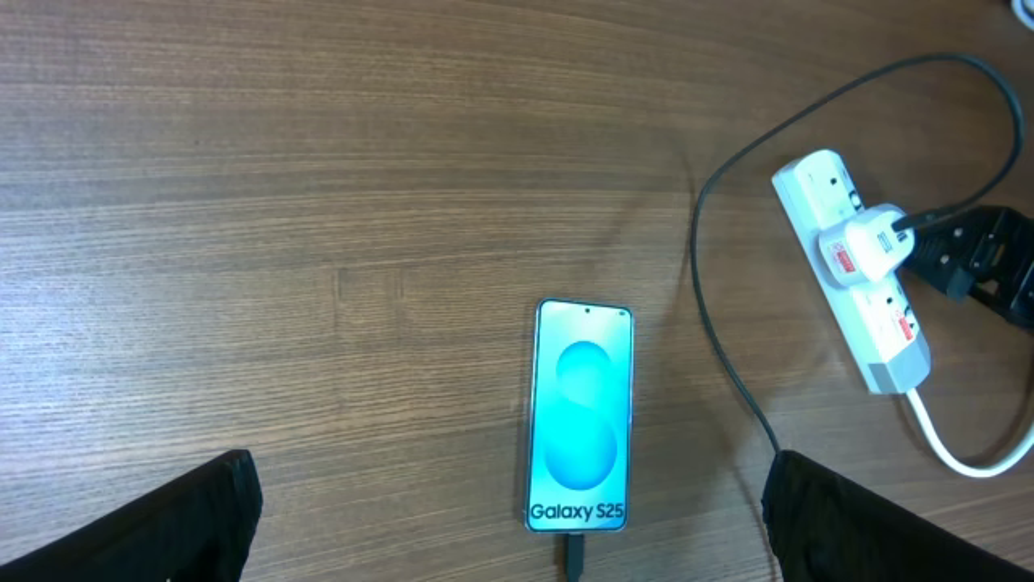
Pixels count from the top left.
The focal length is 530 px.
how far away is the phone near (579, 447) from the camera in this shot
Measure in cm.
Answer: Roughly 33.7 cm
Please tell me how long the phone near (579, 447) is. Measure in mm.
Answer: Roughly 145 mm
